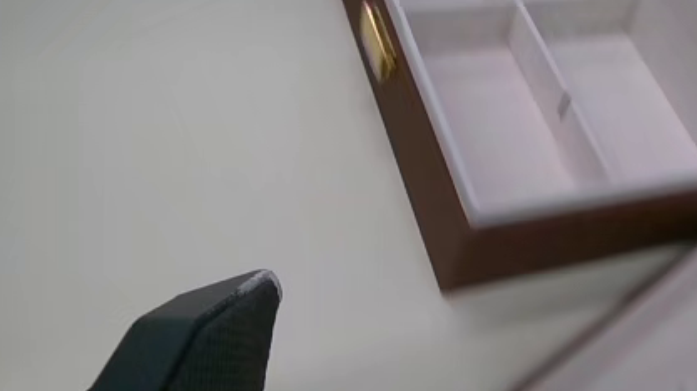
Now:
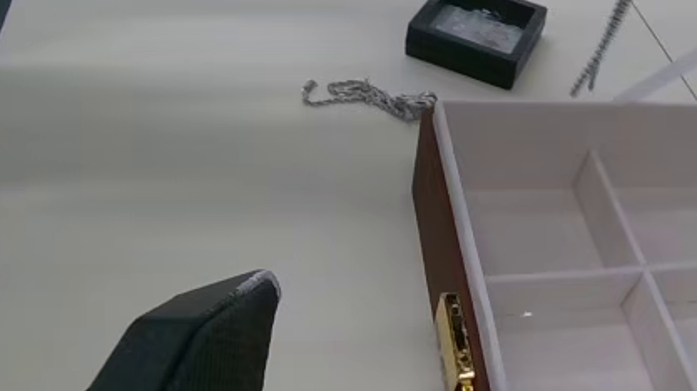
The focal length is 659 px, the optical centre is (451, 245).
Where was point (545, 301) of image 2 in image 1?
[445, 32]
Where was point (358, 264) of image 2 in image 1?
[296, 19]
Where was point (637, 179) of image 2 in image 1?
out of view
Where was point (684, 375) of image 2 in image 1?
[548, 67]
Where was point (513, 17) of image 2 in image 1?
out of view
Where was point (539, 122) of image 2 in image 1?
out of view
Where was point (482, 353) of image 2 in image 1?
[399, 42]
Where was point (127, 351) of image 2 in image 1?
on the gripper
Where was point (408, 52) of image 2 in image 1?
out of view
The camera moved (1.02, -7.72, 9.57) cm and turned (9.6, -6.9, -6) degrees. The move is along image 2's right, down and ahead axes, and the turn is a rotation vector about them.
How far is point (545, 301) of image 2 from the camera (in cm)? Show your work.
Same point in image 1: (445, 32)
Lens distortion: small
Without the rotation = (445, 32) rotated by (-9.6, 6.9, 6) degrees = (539, 152)
Parallax in y = 152 - 301 = -149 px
Pixels from centre = 152 - 245 = -93 px
Depth = (focal length * move down - pixels from centre * move ahead) / parallax = (659 * (-7.72) - (-93) * 9.57) / (-149) = (-5087.48 - (-890.01)) / (-149) = -4197.47 / (-149) = 28.2 cm
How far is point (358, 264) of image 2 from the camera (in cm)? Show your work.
Same point in image 1: (296, 19)
Lens distortion: small
Without the rotation = (296, 19) rotated by (-9.6, 6.9, 6) degrees = (400, 130)
Parallax in y = 130 - 264 = -134 px
Pixels from centre = 130 - 245 = -115 px
Depth = (focal length * move down - pixels from centre * move ahead) / parallax = (659 * (-7.72) - (-115) * 9.57) / (-134) = (-5087.48 - (-1100.55)) / (-134) = -3986.93 / (-134) = 29.8 cm
